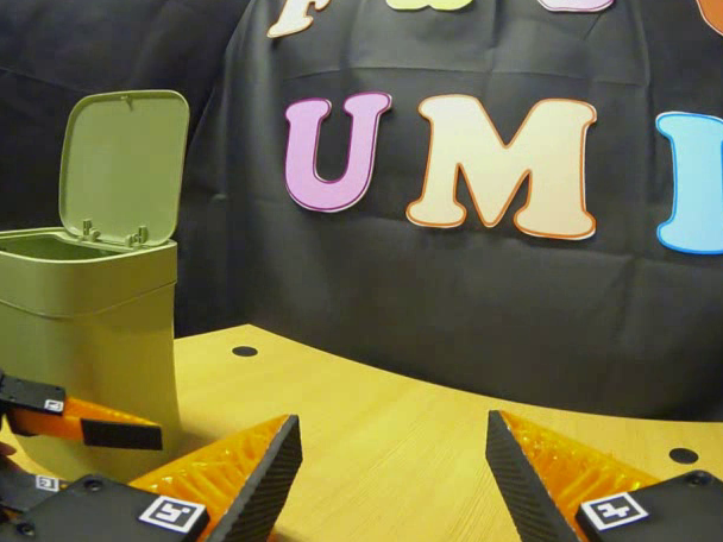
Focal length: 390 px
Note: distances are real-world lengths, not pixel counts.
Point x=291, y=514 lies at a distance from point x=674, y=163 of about 802 millimeters.
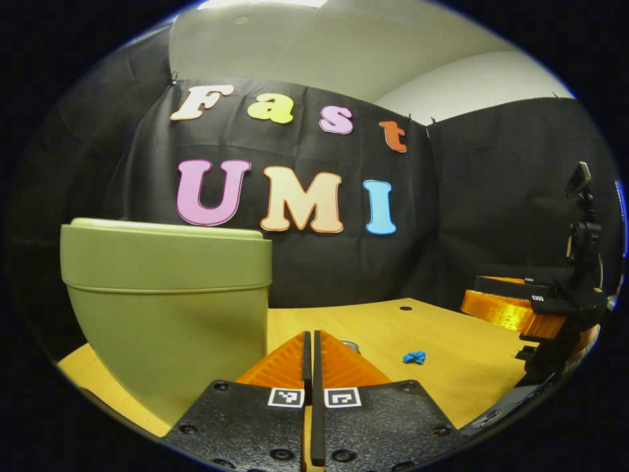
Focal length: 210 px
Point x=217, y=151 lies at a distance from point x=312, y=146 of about 405 millimeters.
